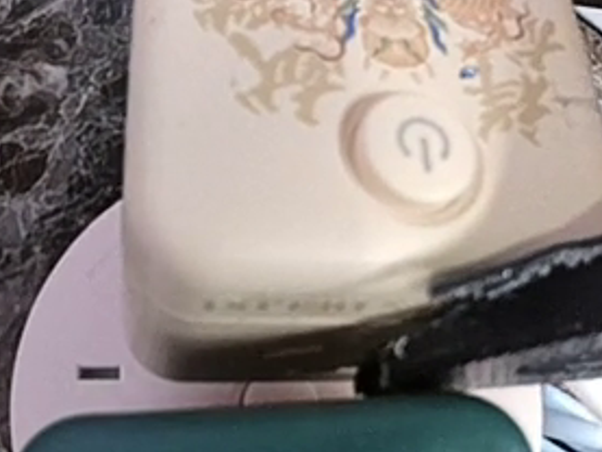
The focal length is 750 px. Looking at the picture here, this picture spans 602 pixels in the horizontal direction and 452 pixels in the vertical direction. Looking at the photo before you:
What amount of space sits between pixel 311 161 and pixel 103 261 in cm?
8.1

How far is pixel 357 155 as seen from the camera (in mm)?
72

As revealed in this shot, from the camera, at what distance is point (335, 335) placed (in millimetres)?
78

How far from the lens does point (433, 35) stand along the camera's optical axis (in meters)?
0.082

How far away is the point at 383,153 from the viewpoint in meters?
0.072

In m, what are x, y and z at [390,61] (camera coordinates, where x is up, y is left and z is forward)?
(0.018, -0.010, 0.079)

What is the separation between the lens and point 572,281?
0.069m

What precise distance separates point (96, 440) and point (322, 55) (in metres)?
0.046

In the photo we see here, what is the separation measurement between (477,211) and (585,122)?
0.020 metres

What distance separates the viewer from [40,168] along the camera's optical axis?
0.183 metres

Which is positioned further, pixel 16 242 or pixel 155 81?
pixel 16 242

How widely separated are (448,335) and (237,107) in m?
0.031

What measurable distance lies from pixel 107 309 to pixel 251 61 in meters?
0.077

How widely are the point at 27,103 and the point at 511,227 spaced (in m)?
0.148

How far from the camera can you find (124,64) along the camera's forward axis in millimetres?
202

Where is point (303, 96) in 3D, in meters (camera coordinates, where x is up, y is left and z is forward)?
(0.013, 0.000, 0.075)

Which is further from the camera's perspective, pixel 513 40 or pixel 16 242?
pixel 16 242

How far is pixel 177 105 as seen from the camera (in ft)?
0.238

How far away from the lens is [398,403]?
0.073 metres

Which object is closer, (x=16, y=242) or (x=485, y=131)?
(x=485, y=131)

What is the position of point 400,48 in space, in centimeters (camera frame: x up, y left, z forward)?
(1.9, -1.1, 8.0)
